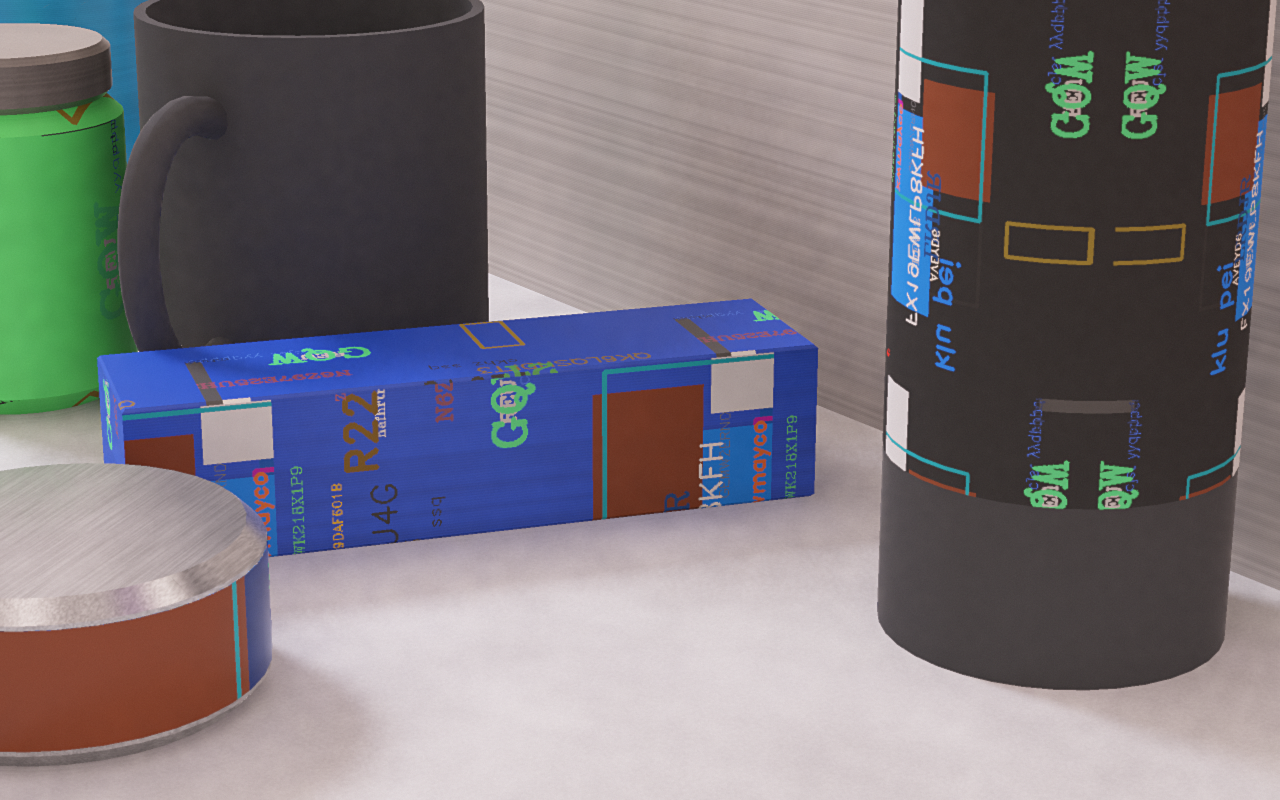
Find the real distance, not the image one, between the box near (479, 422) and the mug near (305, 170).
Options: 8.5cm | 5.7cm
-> 8.5cm
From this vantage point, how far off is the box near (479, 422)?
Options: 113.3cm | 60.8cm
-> 60.8cm
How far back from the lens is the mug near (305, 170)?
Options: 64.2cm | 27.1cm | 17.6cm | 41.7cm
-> 64.2cm
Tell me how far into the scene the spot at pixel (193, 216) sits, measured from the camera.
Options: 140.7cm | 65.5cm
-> 65.5cm
